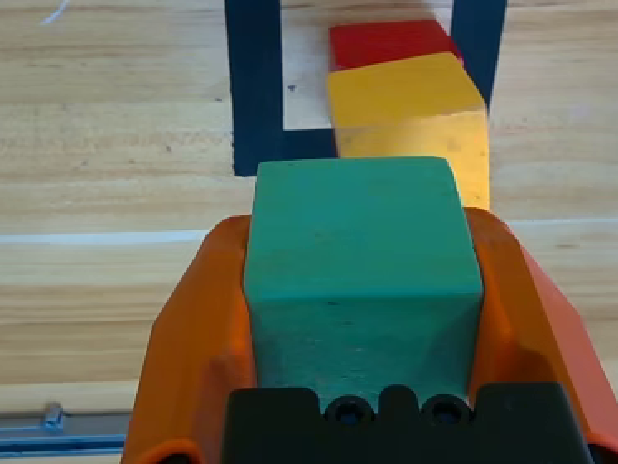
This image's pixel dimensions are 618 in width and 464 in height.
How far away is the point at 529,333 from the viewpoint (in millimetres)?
99

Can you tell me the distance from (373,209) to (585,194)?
0.194 m

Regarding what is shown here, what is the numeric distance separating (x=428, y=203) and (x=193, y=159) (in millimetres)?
159

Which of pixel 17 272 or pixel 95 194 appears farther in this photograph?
pixel 17 272

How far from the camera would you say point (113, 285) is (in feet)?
0.980

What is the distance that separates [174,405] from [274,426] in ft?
0.070

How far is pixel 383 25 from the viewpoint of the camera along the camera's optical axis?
9.11 inches

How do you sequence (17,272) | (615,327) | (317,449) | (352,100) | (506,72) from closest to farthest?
(317,449), (352,100), (506,72), (17,272), (615,327)

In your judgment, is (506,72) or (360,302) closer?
(360,302)

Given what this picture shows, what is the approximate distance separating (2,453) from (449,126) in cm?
29.4

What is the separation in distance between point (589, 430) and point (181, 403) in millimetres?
54

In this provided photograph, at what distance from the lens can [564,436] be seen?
7.2 cm

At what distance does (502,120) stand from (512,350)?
0.179m

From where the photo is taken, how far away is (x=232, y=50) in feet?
0.779

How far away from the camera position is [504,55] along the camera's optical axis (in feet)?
0.798

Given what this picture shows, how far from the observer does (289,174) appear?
131 millimetres

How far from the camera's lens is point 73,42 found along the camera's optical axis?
23.3 centimetres

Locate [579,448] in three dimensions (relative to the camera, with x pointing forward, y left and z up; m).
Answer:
(0.071, -0.029, -0.023)

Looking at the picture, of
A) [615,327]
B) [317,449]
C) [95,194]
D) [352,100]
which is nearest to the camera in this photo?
[317,449]

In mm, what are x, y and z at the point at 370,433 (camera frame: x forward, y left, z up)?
(74, -7, -22)

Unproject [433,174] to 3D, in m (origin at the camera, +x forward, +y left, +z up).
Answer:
(0.127, -0.024, 0.011)

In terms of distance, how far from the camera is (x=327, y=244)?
116 mm

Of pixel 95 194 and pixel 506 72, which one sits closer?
pixel 506 72
